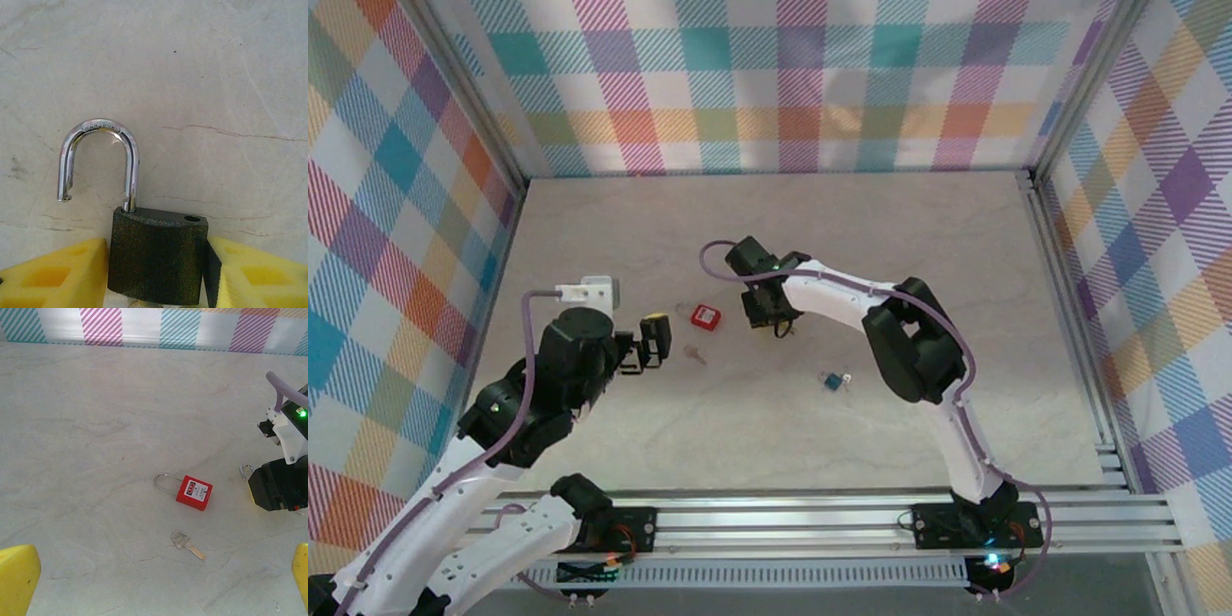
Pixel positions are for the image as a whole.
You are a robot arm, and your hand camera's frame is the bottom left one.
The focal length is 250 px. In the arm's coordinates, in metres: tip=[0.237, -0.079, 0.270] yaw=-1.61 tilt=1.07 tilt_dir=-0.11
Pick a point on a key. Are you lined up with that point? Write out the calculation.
Key: at (188, 543)
Spot straight below the gripper: (140, 614)
Error right in the picture ~ 0.063 m
Error up in the picture ~ 0.086 m
Picture right, in the arm's axes = (cos(yaw), sin(yaw)) = (cos(-1.61), sin(-1.61)) = (-0.039, -0.999)
Picture up, in the arm's axes = (-sin(yaw), cos(yaw)) = (0.999, -0.039)
Move = error right * picture right + error up * picture up = 0.063 * (-0.039, -0.999) + 0.086 * (0.999, -0.039) = (0.083, -0.066) m
New position = tip + move = (0.237, -0.079) + (0.083, -0.066) = (0.320, -0.145) m
Length of the move = sqrt(0.083**2 + (-0.066)**2) = 0.106 m
Lined up (within 0.02 m)? 0.106 >= 0.02, so no
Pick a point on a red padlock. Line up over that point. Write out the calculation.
Red padlock: at (194, 492)
Spot straight below the gripper: (140, 614)
Error right in the picture ~ 0.071 m
Error up in the picture ~ 0.154 m
Picture right, in the arm's axes = (cos(yaw), sin(yaw)) = (cos(-1.61), sin(-1.61)) = (-0.039, -0.999)
Picture up, in the arm's axes = (-sin(yaw), cos(yaw)) = (0.999, -0.039)
Move = error right * picture right + error up * picture up = 0.071 * (-0.039, -0.999) + 0.154 * (0.999, -0.039) = (0.151, -0.077) m
New position = tip + move = (0.237, -0.079) + (0.151, -0.077) = (0.388, -0.156) m
Length of the move = sqrt(0.151**2 + (-0.077)**2) = 0.169 m
Already lined up (within 0.02 m)? 0.169 >= 0.02, so no
